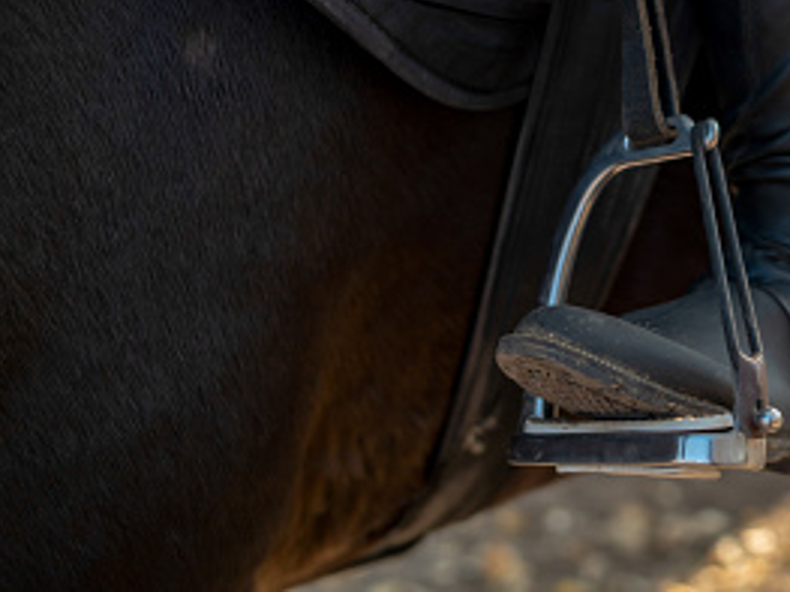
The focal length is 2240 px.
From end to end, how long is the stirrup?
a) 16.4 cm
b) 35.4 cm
a) 16.4 cm
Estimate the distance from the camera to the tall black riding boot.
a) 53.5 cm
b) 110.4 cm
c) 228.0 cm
b) 110.4 cm
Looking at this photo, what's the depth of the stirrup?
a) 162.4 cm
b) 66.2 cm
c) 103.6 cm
c) 103.6 cm
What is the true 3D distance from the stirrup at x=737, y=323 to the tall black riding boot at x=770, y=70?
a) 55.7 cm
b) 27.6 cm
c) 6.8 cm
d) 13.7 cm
d) 13.7 cm
